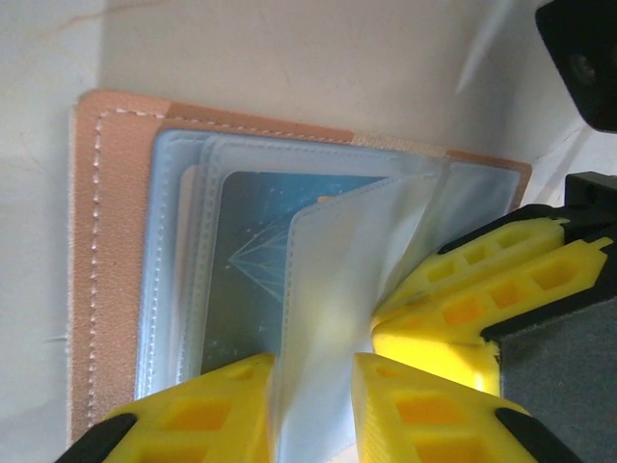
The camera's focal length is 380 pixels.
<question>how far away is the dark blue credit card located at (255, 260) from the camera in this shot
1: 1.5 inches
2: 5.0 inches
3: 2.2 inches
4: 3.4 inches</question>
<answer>4: 3.4 inches</answer>
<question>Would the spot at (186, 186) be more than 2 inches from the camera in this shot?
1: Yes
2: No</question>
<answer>1: Yes</answer>
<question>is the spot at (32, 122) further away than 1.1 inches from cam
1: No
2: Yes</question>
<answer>2: Yes</answer>
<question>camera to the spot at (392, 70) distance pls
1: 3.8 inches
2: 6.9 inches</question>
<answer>1: 3.8 inches</answer>
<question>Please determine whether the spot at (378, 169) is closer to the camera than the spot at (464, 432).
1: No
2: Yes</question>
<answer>1: No</answer>
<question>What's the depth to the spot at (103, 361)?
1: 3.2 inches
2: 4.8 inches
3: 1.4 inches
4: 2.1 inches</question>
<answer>1: 3.2 inches</answer>
